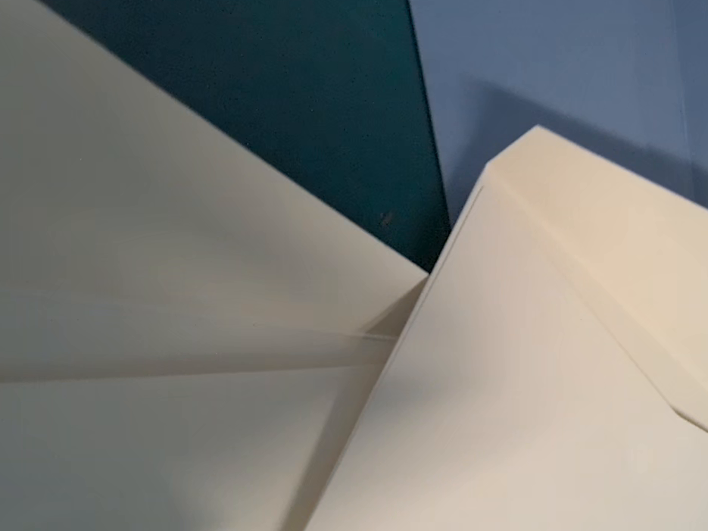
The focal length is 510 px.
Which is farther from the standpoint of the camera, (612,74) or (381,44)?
(612,74)

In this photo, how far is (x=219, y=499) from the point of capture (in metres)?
0.117

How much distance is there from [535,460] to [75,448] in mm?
115

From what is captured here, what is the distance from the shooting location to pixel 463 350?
13.4 centimetres

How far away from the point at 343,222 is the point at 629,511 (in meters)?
0.135

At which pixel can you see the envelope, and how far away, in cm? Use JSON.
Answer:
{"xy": [558, 432], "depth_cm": 14.6}

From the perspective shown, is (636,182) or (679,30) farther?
(679,30)

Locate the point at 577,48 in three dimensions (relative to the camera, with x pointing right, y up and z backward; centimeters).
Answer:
(7.0, 6.3, -15.2)

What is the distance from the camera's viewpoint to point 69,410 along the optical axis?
109 mm

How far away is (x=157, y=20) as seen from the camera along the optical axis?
119 mm

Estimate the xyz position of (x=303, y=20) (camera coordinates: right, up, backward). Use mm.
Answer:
(-10, 53, -128)

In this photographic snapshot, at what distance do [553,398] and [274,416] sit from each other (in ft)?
0.268

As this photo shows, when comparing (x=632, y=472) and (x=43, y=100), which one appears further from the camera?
(x=632, y=472)

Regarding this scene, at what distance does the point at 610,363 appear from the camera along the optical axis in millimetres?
152

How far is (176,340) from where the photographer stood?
0.377 feet

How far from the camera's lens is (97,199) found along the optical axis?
0.113m

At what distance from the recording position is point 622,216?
135 millimetres

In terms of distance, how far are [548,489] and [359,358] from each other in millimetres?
74
